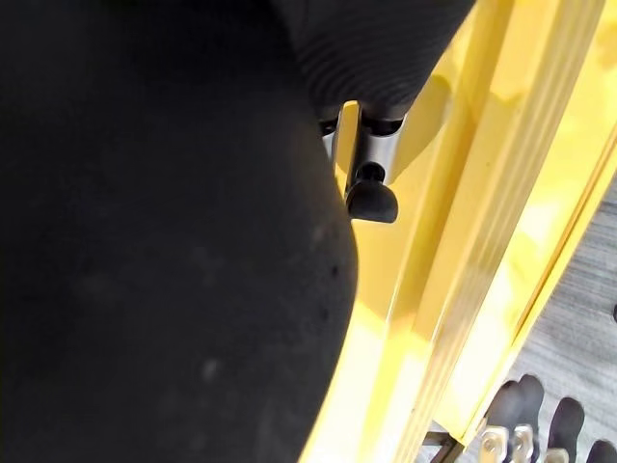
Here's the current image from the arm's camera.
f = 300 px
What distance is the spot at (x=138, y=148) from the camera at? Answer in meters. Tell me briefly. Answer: The spot at (x=138, y=148) sits 0.044 m from the camera.
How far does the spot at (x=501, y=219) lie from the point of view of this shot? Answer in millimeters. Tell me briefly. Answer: The spot at (x=501, y=219) lies at roughly 127 mm from the camera.
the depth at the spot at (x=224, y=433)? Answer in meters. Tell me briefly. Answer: In camera coordinates, the spot at (x=224, y=433) has a depth of 0.052 m.
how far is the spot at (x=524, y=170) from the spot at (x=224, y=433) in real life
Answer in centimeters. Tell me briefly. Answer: The spot at (x=224, y=433) and the spot at (x=524, y=170) are 13.7 cm apart.
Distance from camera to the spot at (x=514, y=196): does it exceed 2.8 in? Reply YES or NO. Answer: YES.
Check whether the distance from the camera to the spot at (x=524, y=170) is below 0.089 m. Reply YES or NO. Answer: NO.
